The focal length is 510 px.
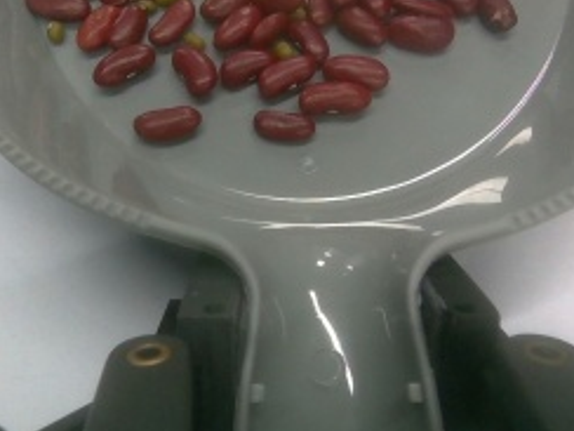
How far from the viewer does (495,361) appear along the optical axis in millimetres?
68

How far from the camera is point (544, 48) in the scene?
0.444 ft

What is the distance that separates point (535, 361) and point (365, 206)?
0.053m

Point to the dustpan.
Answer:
[335,347]

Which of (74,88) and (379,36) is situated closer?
(74,88)

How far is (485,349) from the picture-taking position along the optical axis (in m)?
0.072

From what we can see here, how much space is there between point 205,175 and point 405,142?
0.049m

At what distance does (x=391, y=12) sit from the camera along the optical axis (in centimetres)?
15.1

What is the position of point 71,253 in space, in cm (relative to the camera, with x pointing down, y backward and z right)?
(0.9, -12.3, -5.3)

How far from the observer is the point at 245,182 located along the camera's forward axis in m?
0.115

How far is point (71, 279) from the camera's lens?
120 millimetres

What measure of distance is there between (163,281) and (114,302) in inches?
0.75

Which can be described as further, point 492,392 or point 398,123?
point 398,123

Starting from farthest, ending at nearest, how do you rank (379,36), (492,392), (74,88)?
1. (379,36)
2. (74,88)
3. (492,392)

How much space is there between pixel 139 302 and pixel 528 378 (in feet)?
0.265

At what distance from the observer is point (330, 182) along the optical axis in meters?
0.118

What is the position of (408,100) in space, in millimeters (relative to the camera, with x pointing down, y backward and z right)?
(-29, -134, 31)

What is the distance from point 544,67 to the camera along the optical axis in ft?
0.435
